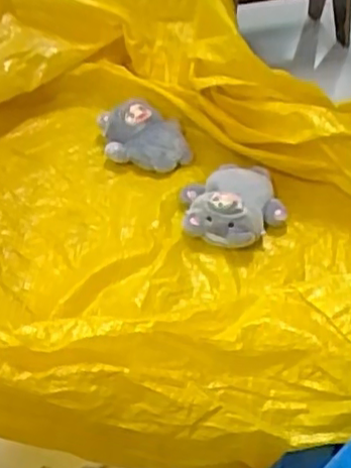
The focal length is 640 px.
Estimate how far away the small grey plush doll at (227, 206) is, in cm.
115.0
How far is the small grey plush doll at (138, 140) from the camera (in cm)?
122.0
